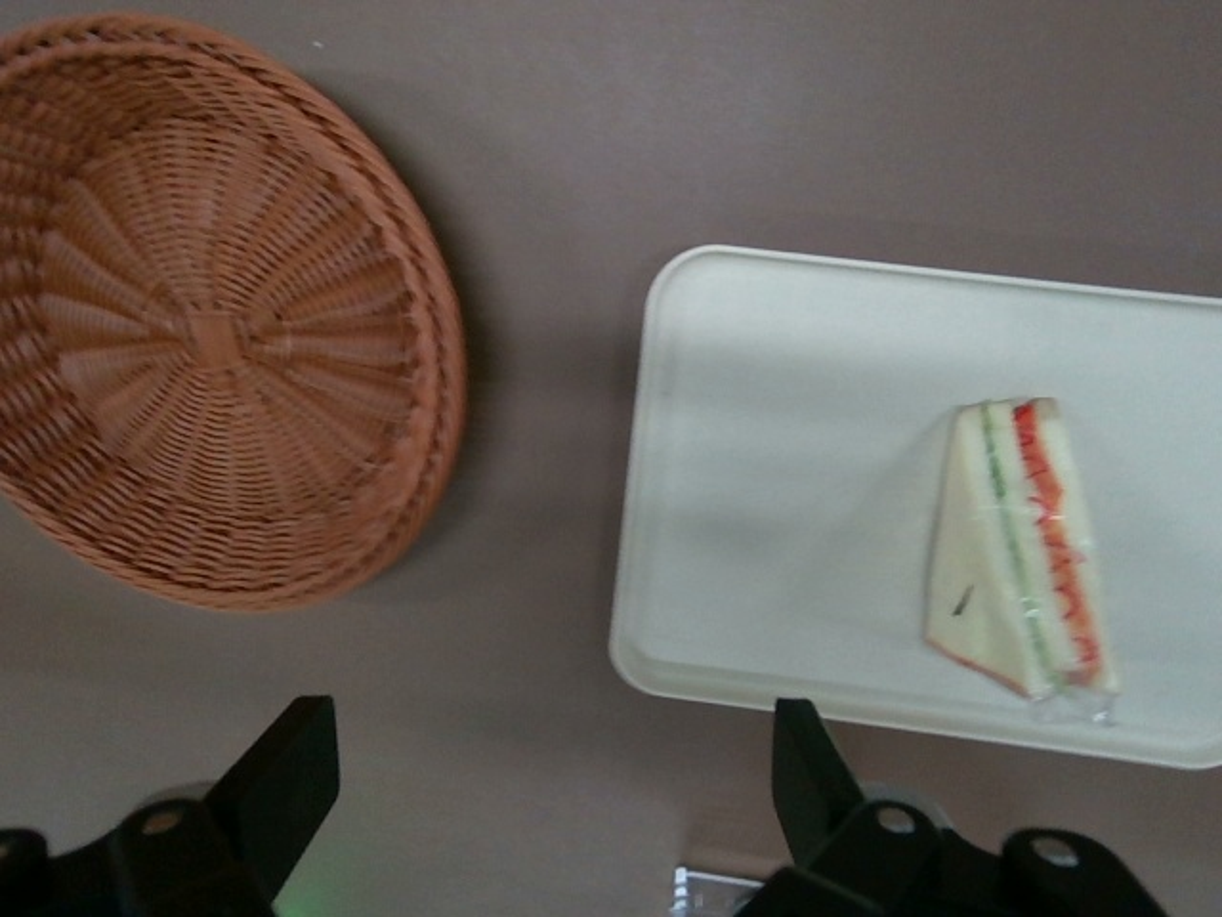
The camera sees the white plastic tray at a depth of 39.7 cm.
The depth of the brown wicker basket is 40.8 cm.
